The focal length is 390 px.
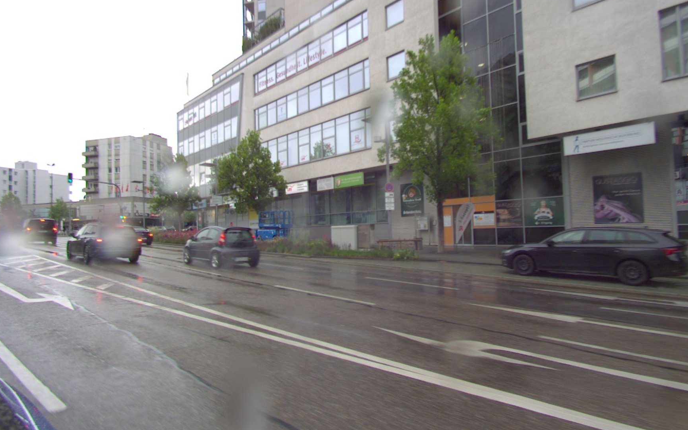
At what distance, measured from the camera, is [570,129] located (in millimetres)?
19099

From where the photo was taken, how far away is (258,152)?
106 feet

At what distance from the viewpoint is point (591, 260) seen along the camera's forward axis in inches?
424

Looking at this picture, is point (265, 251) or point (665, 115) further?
point (665, 115)

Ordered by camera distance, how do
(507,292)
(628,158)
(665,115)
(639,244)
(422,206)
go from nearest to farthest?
1. (639,244)
2. (665,115)
3. (628,158)
4. (507,292)
5. (422,206)

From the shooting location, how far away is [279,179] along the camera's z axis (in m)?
31.5

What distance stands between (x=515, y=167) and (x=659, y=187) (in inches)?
259

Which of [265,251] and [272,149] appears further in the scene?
[272,149]

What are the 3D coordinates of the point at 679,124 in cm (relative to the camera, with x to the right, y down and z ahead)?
(1560, -410, 1860)

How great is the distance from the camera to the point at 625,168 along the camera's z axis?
1893 centimetres

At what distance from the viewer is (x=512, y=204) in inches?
893

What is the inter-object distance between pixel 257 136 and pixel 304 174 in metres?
4.91

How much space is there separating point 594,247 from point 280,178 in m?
25.4

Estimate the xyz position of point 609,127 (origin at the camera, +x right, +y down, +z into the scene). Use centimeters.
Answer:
(1249, -401, 1877)

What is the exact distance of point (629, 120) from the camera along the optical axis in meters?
17.6

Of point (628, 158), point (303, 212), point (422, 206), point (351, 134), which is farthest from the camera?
point (303, 212)

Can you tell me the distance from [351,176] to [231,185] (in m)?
10.6

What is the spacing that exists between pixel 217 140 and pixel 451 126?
108 feet

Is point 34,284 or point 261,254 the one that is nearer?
point 34,284

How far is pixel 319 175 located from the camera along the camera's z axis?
32.2 meters

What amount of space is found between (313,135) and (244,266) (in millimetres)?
22269

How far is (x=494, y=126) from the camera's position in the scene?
20679 millimetres

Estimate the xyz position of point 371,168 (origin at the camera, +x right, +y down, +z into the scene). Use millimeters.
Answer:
(2000, -3289, 28420)
